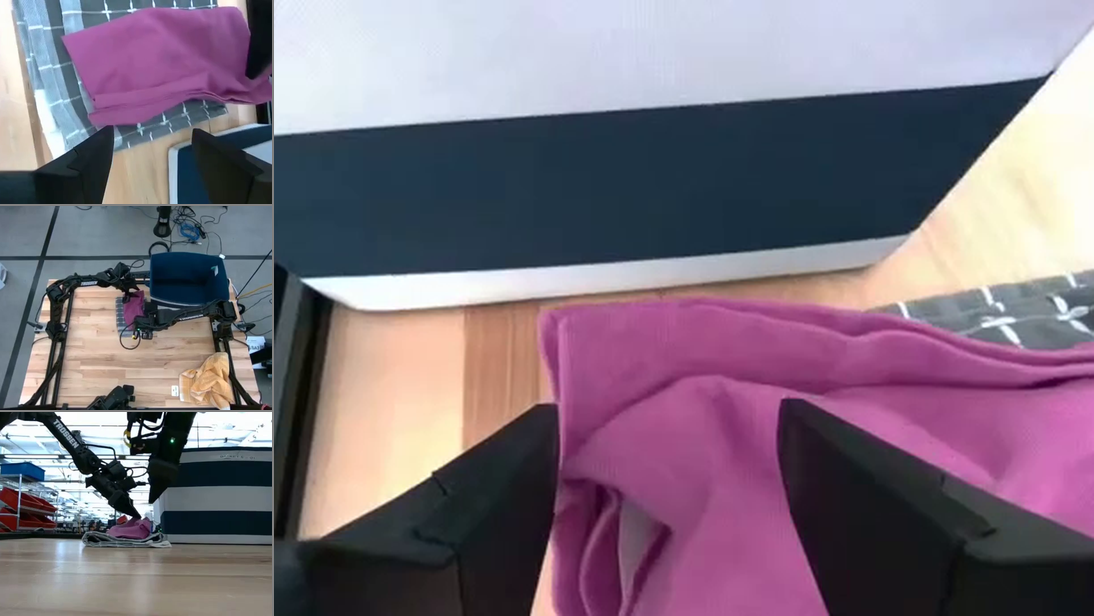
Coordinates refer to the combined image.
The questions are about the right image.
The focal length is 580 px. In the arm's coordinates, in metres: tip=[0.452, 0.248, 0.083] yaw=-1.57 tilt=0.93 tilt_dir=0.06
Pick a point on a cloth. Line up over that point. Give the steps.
Cloth: pixel (735, 467)
Going straight down, the gripper lands at: (680, 508)
Offset right in the picture ≈ 0.016 m
Offset up in the picture ≈ 0.011 m
Picture right, in the arm's axes = (cos(yaw), sin(yaw)) = (cos(-1.57), sin(-1.57)) = (0.001, -1.000)
Picture up, in the arm's axes = (-sin(yaw), cos(yaw)) = (1.000, 0.001)
Move = offset right × picture right + offset up × picture up = 0.016 × (0.001, -1.000) + 0.011 × (1.000, 0.001) = (0.011, -0.016) m
Target = tip + move = (0.452, 0.248) + (0.011, -0.016) = (0.463, 0.232) m
Length of the move = √(0.011² + (-0.016)²) = 0.019 m
Already lined up (within 0.02 m)? 0.019 < 0.02, so yes
